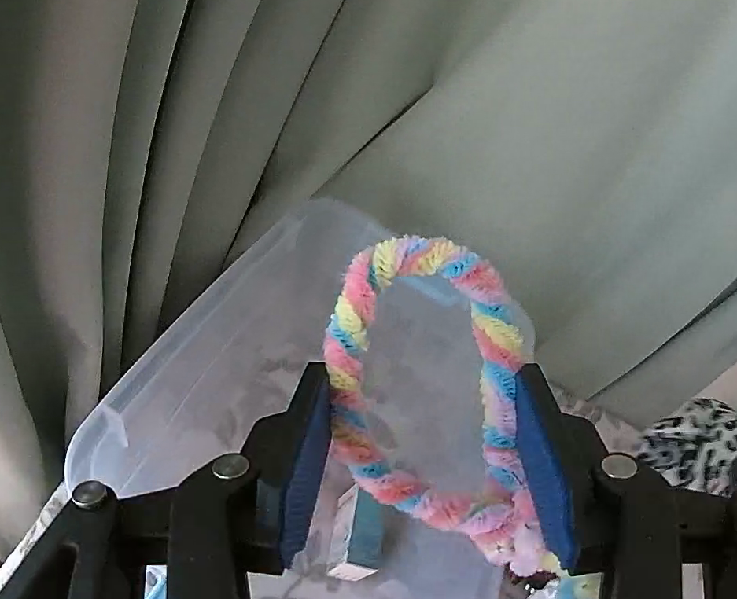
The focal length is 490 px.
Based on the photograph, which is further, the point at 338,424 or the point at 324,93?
the point at 324,93

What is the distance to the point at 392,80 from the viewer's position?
0.384 meters

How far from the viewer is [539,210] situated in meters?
0.411

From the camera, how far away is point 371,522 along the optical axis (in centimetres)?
34.5

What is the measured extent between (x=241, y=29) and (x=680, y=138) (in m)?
0.358

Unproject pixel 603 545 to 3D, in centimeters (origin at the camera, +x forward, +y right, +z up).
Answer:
(6.3, 3.6, -4.0)

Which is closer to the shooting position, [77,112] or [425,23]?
[77,112]

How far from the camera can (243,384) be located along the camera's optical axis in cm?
44.2

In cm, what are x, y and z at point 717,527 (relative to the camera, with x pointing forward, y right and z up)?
(6.0, 5.7, -4.1)

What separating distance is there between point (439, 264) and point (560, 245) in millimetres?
350

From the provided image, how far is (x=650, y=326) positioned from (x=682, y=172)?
0.172m

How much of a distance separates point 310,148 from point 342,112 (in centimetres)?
5.2

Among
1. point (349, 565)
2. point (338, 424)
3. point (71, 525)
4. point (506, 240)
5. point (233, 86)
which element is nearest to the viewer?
point (71, 525)

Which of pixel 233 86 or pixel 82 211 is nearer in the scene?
pixel 82 211

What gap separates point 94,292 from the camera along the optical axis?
28.8 cm

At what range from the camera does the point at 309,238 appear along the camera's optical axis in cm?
41.7

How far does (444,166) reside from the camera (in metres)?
0.410

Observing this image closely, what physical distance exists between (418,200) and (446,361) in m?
0.155

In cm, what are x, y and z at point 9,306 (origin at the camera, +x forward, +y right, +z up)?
(25.9, -24.2, -1.1)

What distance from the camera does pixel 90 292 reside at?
28.7 centimetres

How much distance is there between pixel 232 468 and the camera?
3.17 inches

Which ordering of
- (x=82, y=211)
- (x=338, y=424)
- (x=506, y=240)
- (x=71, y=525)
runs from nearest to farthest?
(x=71, y=525) → (x=338, y=424) → (x=82, y=211) → (x=506, y=240)

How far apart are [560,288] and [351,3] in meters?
0.337
